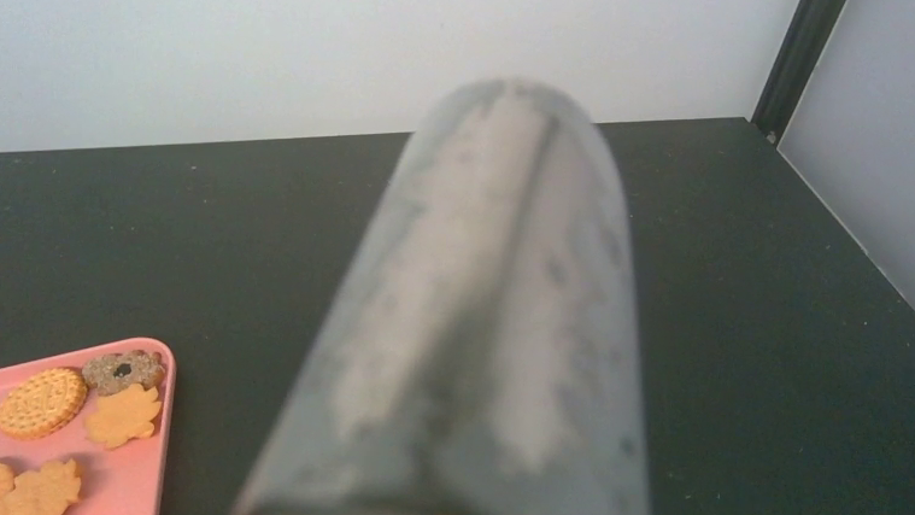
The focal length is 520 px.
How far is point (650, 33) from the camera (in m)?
0.550
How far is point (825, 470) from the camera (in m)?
0.311
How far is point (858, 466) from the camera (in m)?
0.313
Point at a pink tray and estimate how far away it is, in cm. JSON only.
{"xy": [121, 472], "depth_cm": 30.5}
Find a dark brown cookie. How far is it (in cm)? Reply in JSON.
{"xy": [121, 369], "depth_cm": 35.0}
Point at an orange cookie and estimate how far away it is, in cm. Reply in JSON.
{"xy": [117, 423], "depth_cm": 31.6}
